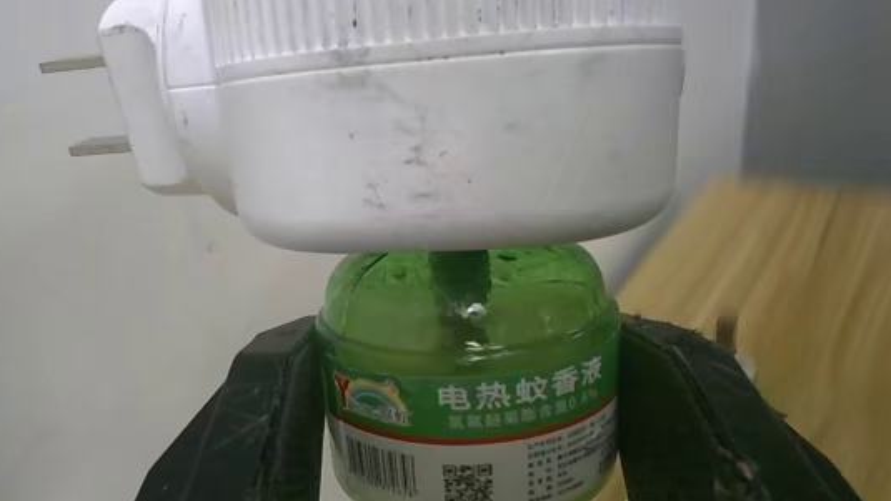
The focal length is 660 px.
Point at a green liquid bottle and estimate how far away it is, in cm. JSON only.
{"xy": [472, 360], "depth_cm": 7.5}
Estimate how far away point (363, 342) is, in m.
0.080
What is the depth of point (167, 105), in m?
0.073
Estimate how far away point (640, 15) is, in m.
0.062
